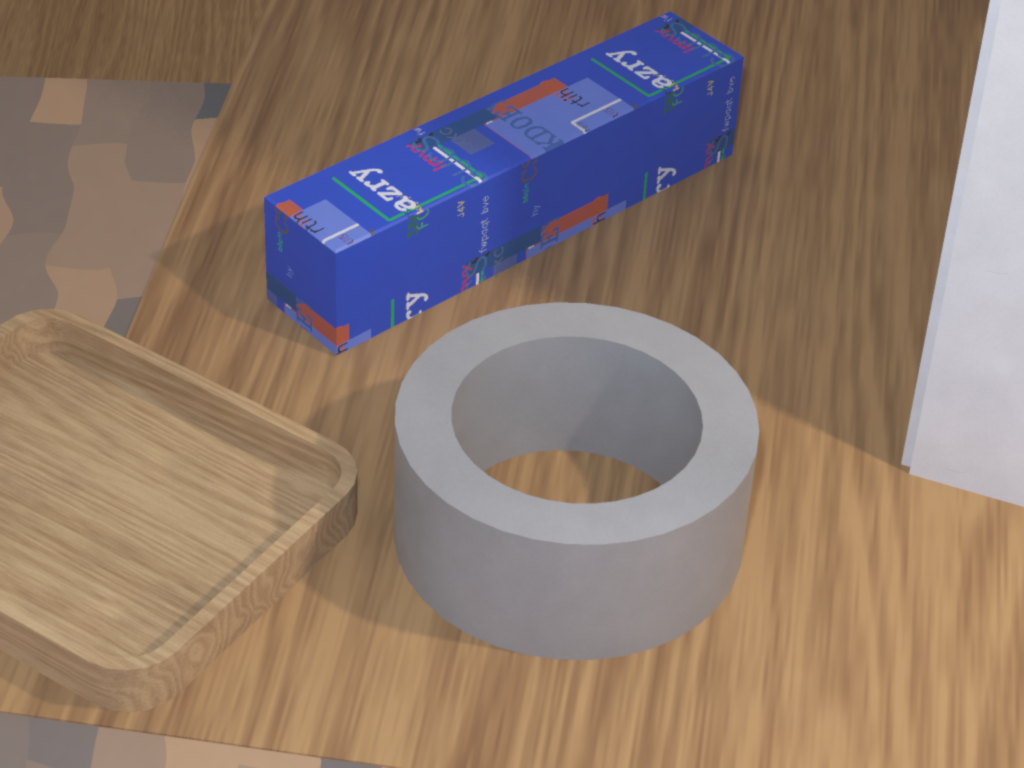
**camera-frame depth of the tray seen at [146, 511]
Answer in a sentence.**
It's 78.1 centimeters away.

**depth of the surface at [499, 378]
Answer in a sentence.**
It's 78.5 centimeters away.

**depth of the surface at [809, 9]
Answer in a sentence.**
It's 102.4 centimeters away.

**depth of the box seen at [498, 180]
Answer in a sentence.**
It's 85.5 centimeters away.

